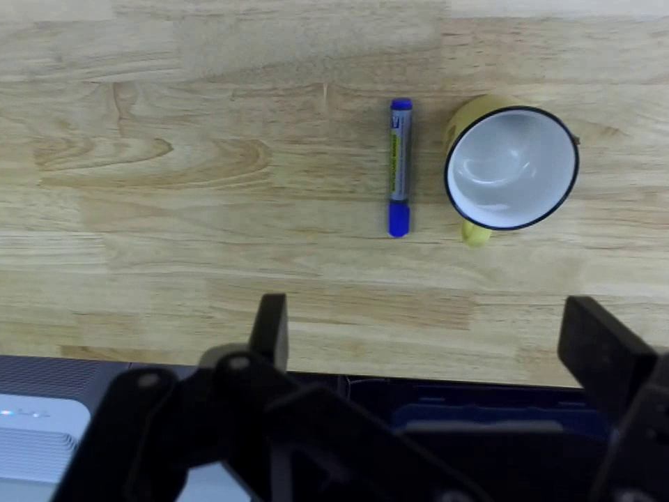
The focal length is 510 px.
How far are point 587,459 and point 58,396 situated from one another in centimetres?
101.0

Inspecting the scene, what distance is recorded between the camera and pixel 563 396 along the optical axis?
2.915 ft

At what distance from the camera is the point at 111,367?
99.4cm

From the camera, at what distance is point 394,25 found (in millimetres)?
423

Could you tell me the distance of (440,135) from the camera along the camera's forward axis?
459 millimetres

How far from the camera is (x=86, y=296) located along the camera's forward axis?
0.578 m

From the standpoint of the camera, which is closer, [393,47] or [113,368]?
[393,47]

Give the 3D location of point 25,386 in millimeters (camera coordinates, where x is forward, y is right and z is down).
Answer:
(931, -565, 248)

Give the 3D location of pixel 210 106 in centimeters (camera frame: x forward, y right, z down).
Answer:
(46.6, -11.3, -13.2)

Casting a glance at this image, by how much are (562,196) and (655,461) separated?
337 mm

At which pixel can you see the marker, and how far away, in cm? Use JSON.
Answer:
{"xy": [399, 167], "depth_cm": 45.7}

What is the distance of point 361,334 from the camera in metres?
0.566

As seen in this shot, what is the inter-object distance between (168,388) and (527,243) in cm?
45.2

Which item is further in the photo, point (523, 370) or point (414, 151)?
point (523, 370)

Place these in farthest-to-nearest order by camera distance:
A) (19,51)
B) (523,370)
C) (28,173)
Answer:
1. (523,370)
2. (28,173)
3. (19,51)

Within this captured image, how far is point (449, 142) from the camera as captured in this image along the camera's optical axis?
1.306 feet

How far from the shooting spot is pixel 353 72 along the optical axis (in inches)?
17.39

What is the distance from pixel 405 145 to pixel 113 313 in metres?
0.381
